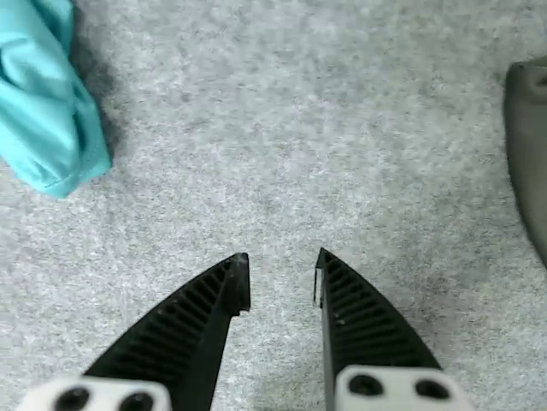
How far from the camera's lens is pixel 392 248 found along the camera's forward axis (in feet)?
0.75

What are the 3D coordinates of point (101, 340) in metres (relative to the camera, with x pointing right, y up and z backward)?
(-0.107, -0.092, -0.258)

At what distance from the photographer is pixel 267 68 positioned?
0.615 feet

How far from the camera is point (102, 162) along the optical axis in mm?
200

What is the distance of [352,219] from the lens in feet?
0.72

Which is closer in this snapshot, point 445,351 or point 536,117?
point 536,117

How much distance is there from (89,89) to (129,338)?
14.3 centimetres

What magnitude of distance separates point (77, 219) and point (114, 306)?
0.203ft

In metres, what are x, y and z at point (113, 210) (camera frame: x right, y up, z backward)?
(-0.084, -0.005, -0.219)

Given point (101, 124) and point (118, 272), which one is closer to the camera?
point (101, 124)

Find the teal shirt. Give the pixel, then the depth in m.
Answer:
(43, 103), 0.160 m

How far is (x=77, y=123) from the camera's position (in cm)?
18.2

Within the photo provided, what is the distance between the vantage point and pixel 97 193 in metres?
0.21

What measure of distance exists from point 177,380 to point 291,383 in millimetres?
212

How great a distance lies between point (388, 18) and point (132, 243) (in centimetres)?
17.8

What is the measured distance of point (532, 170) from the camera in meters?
0.21

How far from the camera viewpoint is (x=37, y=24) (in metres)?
0.15

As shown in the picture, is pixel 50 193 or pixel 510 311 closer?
pixel 50 193
